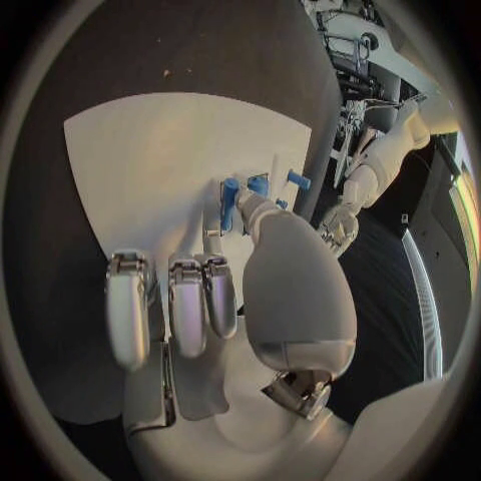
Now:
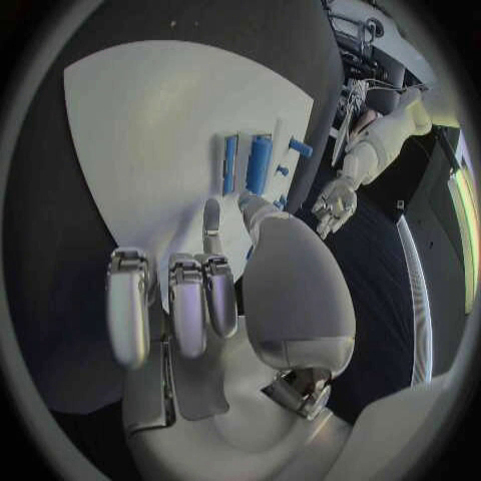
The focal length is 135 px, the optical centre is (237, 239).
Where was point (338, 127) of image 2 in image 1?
[338, 149]
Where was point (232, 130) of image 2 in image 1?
[229, 172]
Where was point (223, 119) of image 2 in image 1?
[219, 164]
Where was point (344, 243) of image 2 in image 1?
[350, 266]
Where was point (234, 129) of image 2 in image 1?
[231, 171]
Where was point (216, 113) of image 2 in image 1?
[212, 159]
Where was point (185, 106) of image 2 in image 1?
[181, 156]
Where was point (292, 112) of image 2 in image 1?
[289, 146]
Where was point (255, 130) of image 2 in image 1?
[251, 172]
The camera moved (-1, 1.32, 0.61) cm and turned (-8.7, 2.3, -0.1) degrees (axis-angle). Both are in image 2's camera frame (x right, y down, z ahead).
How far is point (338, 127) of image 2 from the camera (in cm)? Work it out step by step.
Same point in image 1: (338, 149)
Lens distortion: too large to triangulate
Depth by eye ≈ 101.8 cm
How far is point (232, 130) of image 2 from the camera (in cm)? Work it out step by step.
Same point in image 1: (229, 172)
Lens distortion: too large to triangulate
Depth by eye ≈ 12.8 cm
